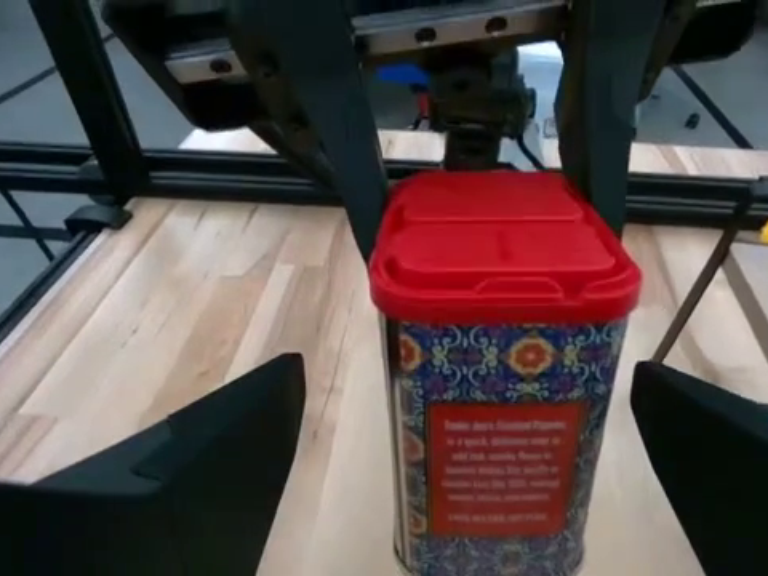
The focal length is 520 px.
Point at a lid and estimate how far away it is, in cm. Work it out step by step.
Position in the image: (501, 253)
Opposite edges: (376, 248), (621, 248)
Apparent size = 621 − 376 = 245 px
True size ≈ 4.5 cm
Distance from the camera = focal length × true size ÷ apparent size = 520 × 4.5 ÷ 245 = 9.6 cm
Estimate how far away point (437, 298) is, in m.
0.085
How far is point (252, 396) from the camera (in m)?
0.083
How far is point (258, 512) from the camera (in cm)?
8.4
